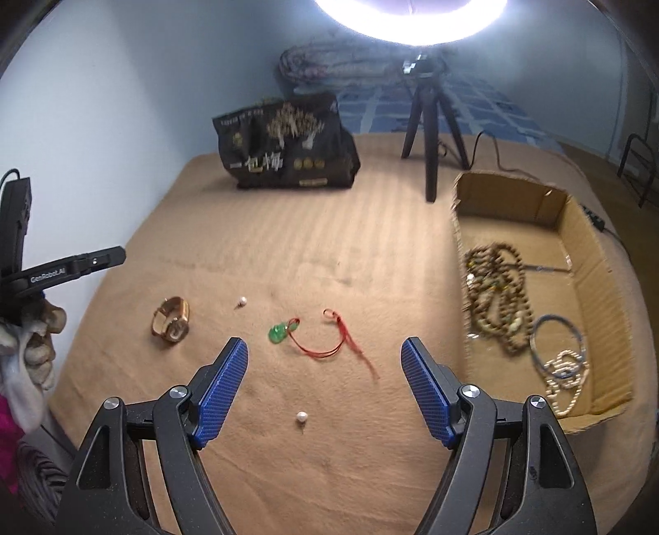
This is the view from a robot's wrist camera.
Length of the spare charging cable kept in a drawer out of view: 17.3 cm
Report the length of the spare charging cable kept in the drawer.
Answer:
The spare charging cable is 17.3 cm long.
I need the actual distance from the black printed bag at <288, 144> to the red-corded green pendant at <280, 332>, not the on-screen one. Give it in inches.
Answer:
Somewhere around 10.9 in.
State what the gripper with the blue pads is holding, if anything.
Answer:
The gripper with the blue pads is open and holding nothing.
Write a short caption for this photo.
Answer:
A robot gripper reaches over a tan-covered surface scattered with jewellery beside an open box.
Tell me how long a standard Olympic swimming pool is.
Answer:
A standard Olympic swimming pool is 50 metres long.
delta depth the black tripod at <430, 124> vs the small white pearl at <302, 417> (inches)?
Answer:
Approximately 3.3 in.
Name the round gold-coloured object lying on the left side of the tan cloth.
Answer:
A wristwatch
